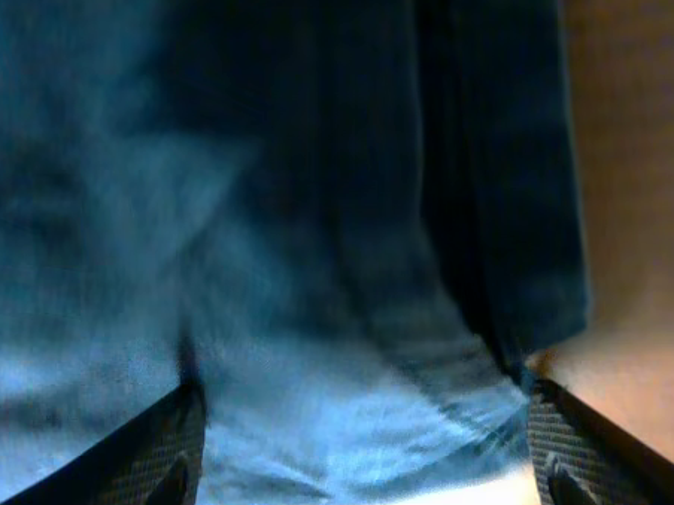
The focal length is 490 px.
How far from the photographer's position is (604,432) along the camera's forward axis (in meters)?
0.07

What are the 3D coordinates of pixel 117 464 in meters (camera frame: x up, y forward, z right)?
(-0.028, 0.066, -0.029)

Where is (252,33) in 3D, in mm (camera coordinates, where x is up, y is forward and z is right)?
(31, 68, -12)

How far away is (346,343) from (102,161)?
54mm

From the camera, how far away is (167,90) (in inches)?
2.92

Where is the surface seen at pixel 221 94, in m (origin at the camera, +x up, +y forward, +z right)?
(0.024, 0.073, -0.017)

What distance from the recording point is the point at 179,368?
0.343ft

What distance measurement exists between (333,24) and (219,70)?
0.02 meters

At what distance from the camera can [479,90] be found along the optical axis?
0.221 ft

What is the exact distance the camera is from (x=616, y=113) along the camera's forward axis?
66 millimetres

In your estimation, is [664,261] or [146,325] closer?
[664,261]

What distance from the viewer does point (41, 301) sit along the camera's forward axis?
0.327 ft

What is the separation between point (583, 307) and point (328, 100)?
0.189 ft

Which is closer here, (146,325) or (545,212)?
(545,212)

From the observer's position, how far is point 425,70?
67mm

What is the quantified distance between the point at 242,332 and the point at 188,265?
0.056ft

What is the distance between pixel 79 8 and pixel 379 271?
6.0 cm

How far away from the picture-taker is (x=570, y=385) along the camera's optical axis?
97mm

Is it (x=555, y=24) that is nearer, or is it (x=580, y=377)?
(x=555, y=24)

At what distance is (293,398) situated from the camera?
0.10 metres

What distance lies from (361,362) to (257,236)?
34 mm
